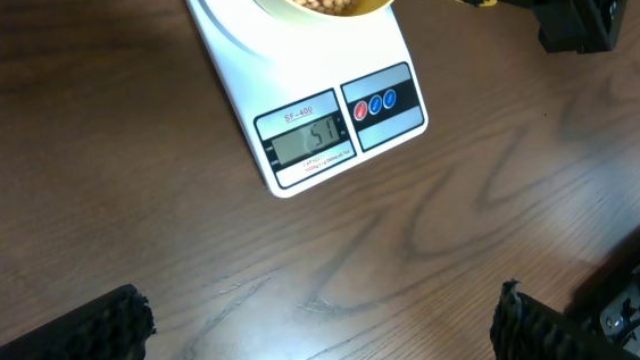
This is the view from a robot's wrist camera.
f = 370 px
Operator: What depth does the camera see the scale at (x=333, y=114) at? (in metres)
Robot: 0.281
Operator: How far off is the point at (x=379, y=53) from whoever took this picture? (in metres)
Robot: 0.295
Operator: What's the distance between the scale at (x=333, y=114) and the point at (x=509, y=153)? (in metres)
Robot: 0.206
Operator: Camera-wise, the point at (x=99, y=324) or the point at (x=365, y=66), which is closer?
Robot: point at (x=99, y=324)
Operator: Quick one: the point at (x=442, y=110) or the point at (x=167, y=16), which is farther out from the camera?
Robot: point at (x=442, y=110)
